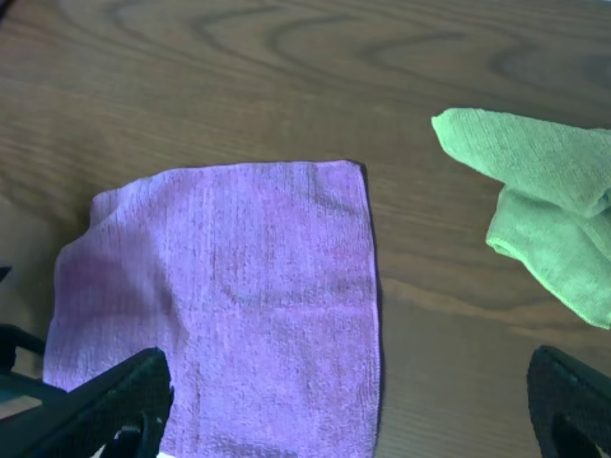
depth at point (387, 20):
436 millimetres
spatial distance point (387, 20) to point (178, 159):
267 millimetres
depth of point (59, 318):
428 millimetres
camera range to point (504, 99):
392 millimetres
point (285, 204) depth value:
410 millimetres
